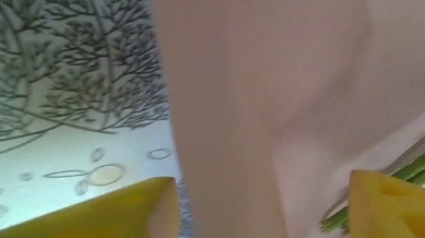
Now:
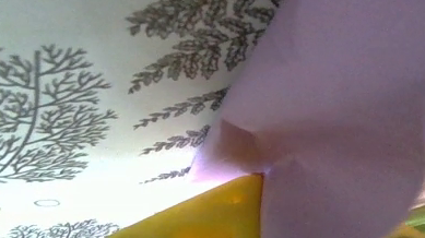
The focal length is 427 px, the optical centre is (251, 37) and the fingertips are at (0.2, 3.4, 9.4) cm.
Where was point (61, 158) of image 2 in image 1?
[148, 94]
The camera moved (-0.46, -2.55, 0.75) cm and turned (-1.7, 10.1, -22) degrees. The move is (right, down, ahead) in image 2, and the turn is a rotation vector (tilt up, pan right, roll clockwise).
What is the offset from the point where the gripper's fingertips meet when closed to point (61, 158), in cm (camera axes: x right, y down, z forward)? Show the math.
In image 1: (148, 94)
Lens distortion: small
With the camera's turn undone = (148, 94) rotated by (1.7, -10.1, 22) degrees = (53, 24)
Parallax in y = 24 - 158 = -134 px
Pixels from centre = 24 - 37 = -13 px
Depth = (focal length · move down - pixels from centre · move ahead) / parallax = (427 · (-2.55) - (-13) · 0.75) / (-134) = (-1088.85 - (-9.75)) / (-134) = -1079.1 / (-134) = 8.1 cm
Right of the camera = (x - centre x) · depth / focal length = (61 - 251) · 8.1 / 427 = -3.6 cm
Down from the camera = (y - centre y) · depth / focal length = (158 - 37) · 8.1 / 427 = 2.3 cm
From the fingertips = (right, down, depth) - fingertips = (-3.6, 2.3, 8.1) - (0.2, 3.4, 9.4) = (-3.8, -1.1, -1.3) cm
Between the fingers? maybe
